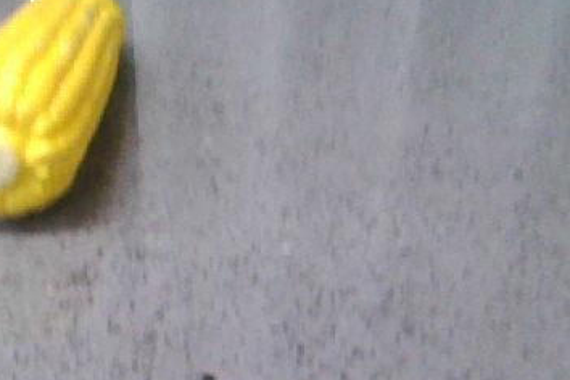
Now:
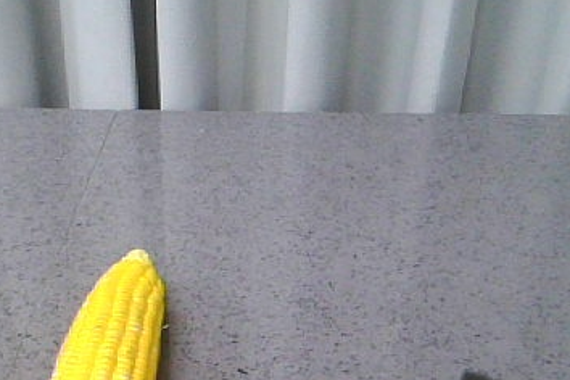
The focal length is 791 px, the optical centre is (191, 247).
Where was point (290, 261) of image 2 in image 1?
[274, 26]
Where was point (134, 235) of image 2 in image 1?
hidden
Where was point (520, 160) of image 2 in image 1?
out of view
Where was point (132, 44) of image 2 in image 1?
out of view
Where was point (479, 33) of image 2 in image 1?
out of view
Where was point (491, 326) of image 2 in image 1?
[510, 71]
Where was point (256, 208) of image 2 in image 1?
out of view
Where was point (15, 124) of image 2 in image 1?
out of view
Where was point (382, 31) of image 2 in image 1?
out of view
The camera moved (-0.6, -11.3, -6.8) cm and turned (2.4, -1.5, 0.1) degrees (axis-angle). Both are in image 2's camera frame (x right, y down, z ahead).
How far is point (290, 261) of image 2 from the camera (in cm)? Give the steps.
In image 1: (274, 26)
Lens distortion: small
With the camera's turn undone = (274, 26) rotated by (-2.4, 1.5, -0.1) degrees = (294, 61)
Disparity in y = 61 - 261 = -200 px
Pixels from centre = 61 - 247 = -186 px
Depth = (focal length · move down - pixels from centre · move ahead) / disparity = (791 · (-11.3) - (-186) · (-6.8)) / (-200) = (-8938.3 - 1264.8) / (-200) = -10203.1 / (-200) = 51.0 cm
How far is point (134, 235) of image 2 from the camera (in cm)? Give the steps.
In image 1: hidden, so can't triangulate
Depth ≈ 54.4 cm
